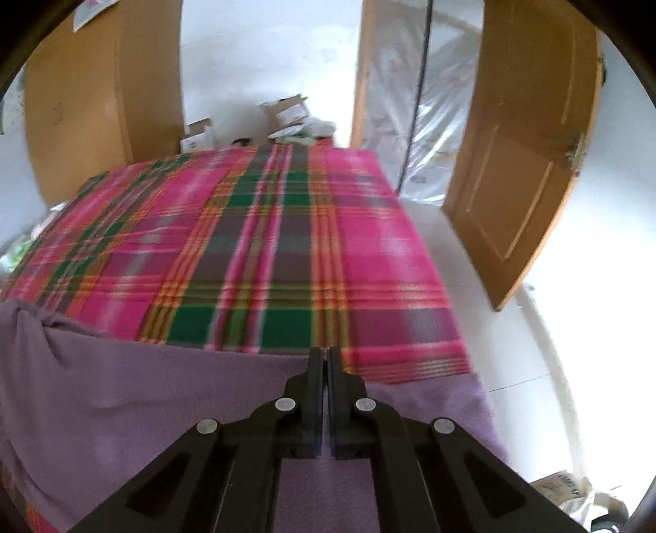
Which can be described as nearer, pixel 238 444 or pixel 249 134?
pixel 238 444

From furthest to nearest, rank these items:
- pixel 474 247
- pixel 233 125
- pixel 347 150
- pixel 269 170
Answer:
1. pixel 474 247
2. pixel 233 125
3. pixel 347 150
4. pixel 269 170

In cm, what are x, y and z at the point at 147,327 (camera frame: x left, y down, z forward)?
(14.8, 3.3, 17.1)

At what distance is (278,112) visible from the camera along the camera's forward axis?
3.290 feet

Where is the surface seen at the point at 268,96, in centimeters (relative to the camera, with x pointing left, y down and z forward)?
(30.3, -101.9, 103.5)

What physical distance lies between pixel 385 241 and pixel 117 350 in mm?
277

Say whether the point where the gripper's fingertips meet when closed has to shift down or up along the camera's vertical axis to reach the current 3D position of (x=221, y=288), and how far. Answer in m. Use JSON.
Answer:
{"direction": "up", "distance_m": 0.036}

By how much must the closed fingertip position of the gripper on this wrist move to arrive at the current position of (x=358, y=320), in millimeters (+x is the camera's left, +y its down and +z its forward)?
(-24, -11, 63)

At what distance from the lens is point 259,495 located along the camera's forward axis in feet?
0.137

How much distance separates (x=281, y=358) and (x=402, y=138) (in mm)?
1803

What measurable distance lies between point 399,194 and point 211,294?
1895 millimetres

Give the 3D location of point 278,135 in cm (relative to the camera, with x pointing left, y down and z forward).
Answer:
(22.0, -71.9, 102.5)

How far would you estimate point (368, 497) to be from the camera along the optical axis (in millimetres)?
101

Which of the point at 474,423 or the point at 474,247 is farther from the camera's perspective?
the point at 474,247

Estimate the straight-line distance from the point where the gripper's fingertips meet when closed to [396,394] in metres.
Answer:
0.057

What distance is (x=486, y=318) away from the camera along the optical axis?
3.624ft

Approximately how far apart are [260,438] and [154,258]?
0.813ft

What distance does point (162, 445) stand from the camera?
10.7 centimetres

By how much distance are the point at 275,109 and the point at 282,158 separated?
0.866 metres

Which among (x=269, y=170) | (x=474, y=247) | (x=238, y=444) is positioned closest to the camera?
(x=238, y=444)

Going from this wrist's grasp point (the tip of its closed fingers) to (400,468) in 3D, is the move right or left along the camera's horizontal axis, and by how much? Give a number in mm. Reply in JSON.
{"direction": "right", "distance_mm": 18}

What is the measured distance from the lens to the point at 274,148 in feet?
1.609

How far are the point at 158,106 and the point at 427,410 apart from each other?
142.5 centimetres

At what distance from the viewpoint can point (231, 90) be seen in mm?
983

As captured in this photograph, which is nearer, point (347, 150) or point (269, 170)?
point (269, 170)

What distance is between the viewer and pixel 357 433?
0.224 ft

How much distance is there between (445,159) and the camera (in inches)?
62.06
